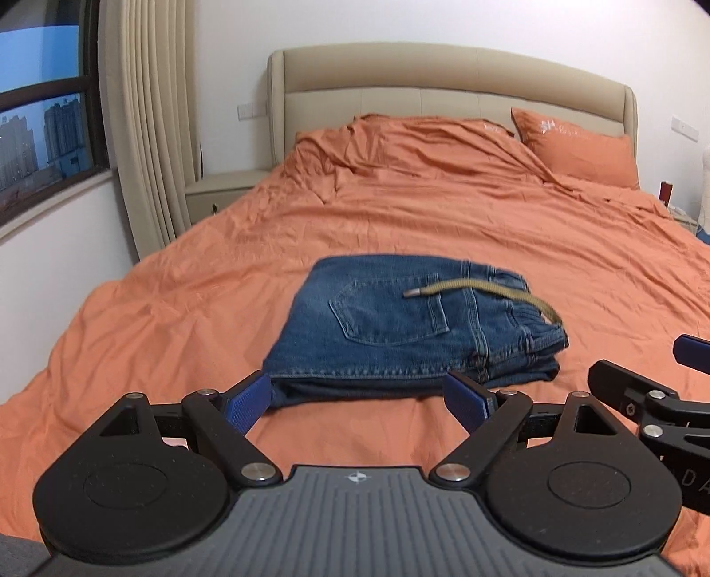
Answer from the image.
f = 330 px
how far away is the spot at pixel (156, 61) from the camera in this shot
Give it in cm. 98.0 centimetres.
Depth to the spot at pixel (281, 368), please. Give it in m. 0.307 metres.
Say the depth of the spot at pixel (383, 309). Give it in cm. 40.1 centimetres.
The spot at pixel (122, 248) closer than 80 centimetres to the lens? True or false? False.
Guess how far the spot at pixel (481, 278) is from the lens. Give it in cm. 42.8 centimetres.
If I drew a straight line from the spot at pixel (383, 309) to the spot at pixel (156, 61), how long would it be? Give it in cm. 150.7 centimetres.
